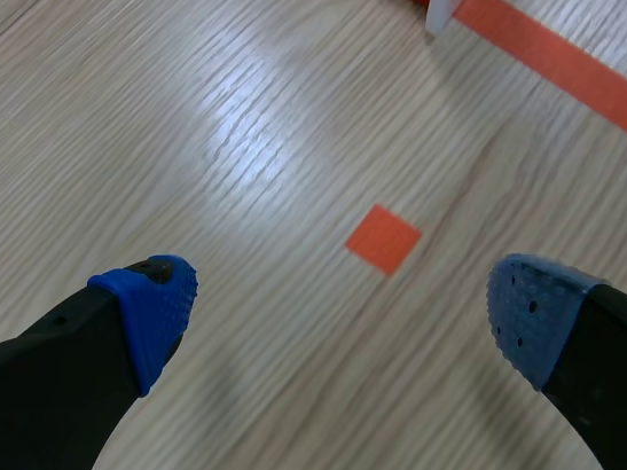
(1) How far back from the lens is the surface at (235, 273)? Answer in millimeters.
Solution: About 158 mm.
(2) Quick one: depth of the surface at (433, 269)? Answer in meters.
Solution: Estimated at 0.158 m.
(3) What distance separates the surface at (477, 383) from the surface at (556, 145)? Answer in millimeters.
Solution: It comes to 93 mm.
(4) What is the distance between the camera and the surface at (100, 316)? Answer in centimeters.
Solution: It's about 8.5 cm away.
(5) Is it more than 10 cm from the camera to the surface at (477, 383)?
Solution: Yes
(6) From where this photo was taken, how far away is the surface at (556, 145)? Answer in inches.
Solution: 6.7 in.
